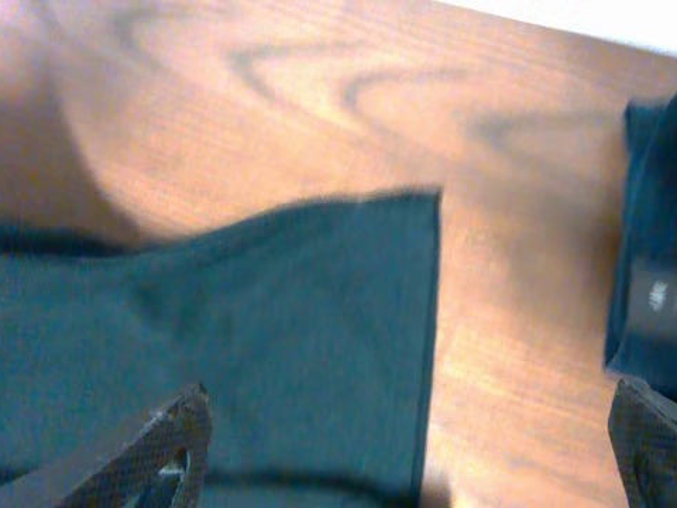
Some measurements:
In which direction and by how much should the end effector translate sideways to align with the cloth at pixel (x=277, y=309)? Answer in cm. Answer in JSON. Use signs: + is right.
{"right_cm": -8.4}
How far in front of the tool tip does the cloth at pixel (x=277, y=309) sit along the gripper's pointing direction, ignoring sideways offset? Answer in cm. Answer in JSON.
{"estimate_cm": 18.0}
